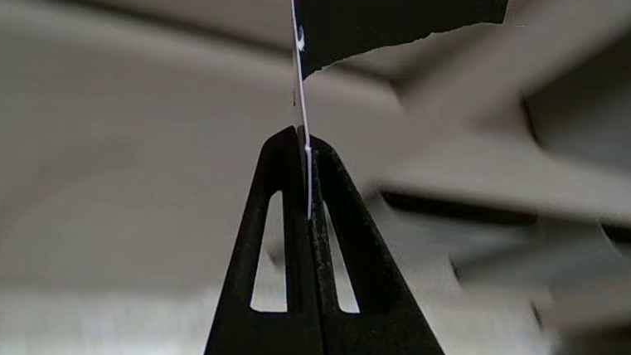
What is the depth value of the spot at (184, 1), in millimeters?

226 millimeters.

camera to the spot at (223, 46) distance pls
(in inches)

10.1 inches.

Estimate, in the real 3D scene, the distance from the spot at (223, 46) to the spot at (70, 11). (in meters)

0.071 meters.

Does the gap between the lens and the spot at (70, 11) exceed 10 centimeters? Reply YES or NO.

YES.

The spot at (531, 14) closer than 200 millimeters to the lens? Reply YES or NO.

NO.

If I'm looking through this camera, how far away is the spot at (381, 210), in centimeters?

59.2 centimeters.

